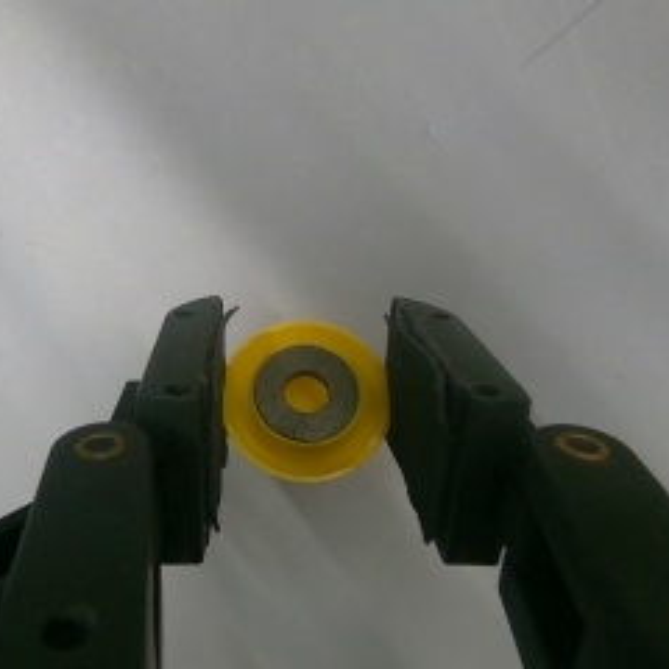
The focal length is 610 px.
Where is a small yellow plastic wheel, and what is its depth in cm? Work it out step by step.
Location: (305, 402)
Edges: (306, 321), (306, 480)
Size in the image = 480 - 321 = 159 px
Physical size ≈ 2.3 cm
Distance = focal length · physical size / size in the image = 610 · 2.3 / 159 = 8.8 cm
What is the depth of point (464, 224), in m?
0.137
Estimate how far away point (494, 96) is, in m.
0.143
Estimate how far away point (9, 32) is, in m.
0.151
